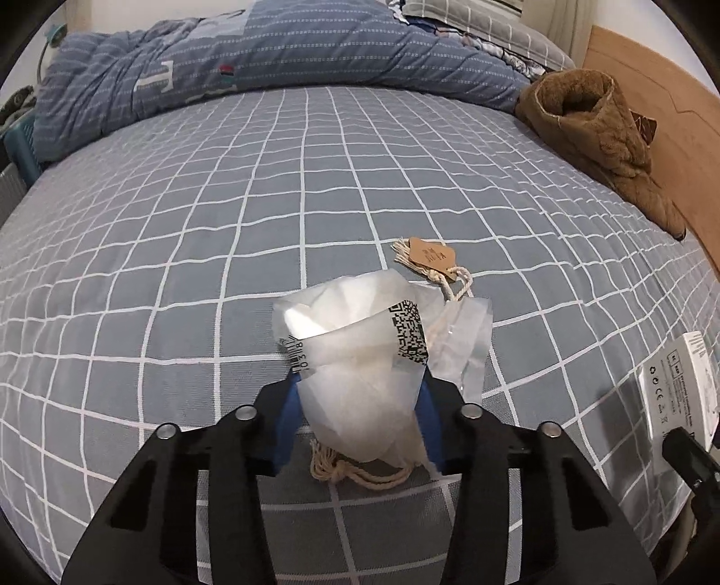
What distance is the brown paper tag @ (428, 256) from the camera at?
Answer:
18 centimeters
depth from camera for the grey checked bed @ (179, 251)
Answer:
17 centimeters
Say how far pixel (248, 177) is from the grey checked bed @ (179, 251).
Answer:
11 centimeters
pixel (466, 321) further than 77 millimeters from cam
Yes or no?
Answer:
Yes
